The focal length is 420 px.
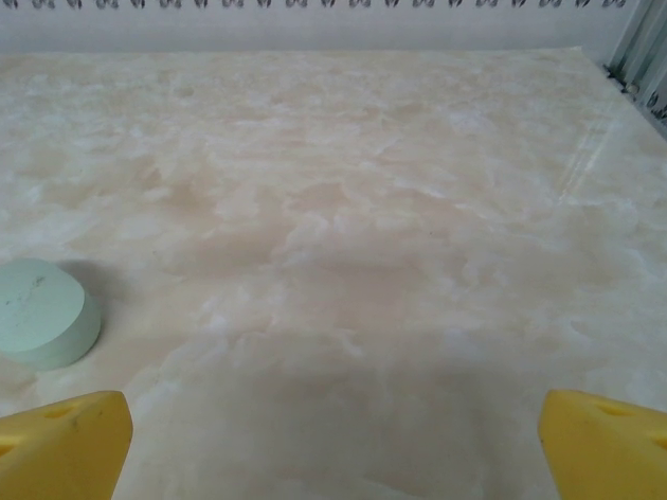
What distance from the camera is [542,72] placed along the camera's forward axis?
378 mm

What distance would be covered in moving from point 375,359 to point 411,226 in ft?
0.295

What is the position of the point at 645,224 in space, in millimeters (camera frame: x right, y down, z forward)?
(186, -15, 246)

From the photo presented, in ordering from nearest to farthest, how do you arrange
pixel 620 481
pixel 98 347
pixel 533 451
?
pixel 620 481, pixel 533 451, pixel 98 347

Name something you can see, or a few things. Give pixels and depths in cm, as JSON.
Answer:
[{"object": "mint charging case", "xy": [37, 311], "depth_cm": 17.5}]

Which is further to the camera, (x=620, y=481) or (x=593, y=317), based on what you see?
(x=593, y=317)

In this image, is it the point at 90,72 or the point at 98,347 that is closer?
the point at 98,347

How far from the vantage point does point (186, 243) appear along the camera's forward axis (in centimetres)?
23.7

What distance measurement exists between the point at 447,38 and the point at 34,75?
1.282 ft

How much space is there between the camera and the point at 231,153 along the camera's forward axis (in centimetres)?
29.5

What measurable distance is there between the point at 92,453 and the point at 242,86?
0.336m

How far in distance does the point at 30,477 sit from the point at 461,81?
0.388m

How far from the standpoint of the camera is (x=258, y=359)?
0.618 feet

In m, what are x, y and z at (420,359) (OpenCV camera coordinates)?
(0.040, 0.050, 0.188)

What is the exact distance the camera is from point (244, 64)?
1.278ft

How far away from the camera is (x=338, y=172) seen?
0.280m

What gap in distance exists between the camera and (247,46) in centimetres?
42.0

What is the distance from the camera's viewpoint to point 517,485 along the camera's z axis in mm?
153
